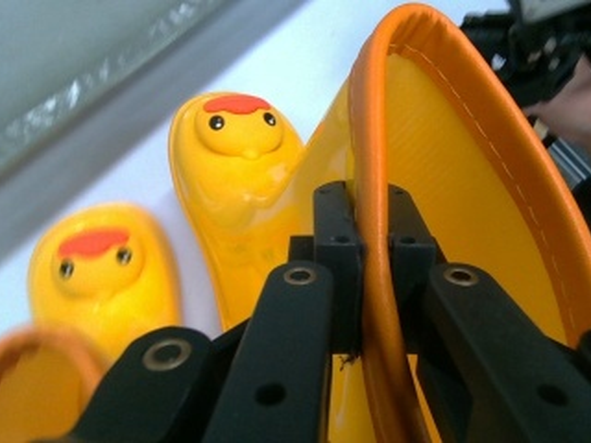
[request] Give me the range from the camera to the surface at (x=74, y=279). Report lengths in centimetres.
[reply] 23.3 cm
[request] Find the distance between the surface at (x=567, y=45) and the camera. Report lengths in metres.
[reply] 0.261 m
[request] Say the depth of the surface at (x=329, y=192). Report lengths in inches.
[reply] 4.5 in
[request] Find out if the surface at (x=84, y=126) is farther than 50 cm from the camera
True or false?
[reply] false
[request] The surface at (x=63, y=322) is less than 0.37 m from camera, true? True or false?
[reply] true
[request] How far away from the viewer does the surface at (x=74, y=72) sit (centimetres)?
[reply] 30.4 cm
